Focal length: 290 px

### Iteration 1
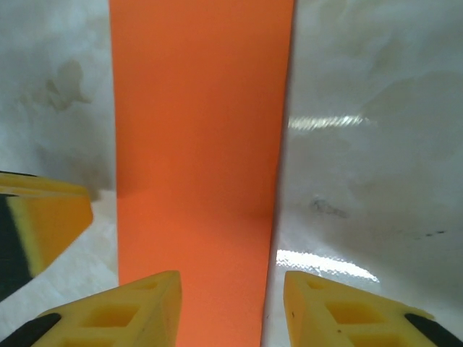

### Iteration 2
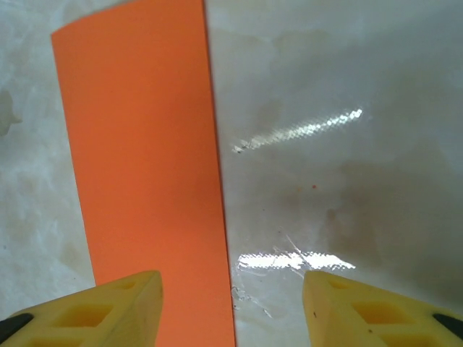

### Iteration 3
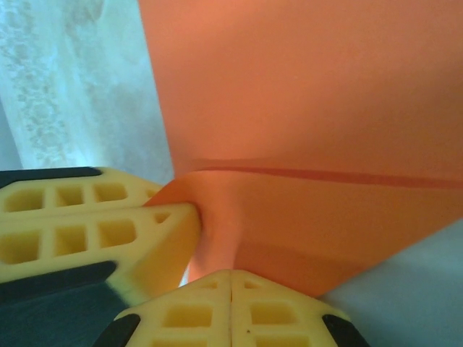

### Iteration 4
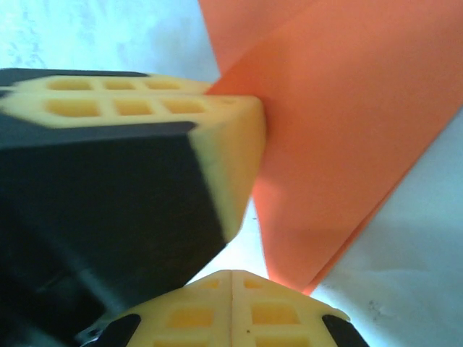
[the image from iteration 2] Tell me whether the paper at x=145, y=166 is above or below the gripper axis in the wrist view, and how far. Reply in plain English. In the end effector frame, the vertical misalignment between the approach axis and the paper at x=145, y=166 is 0.5 inches up.
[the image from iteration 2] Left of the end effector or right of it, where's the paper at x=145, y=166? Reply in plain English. Relative to the end effector, the paper at x=145, y=166 falls on the left.
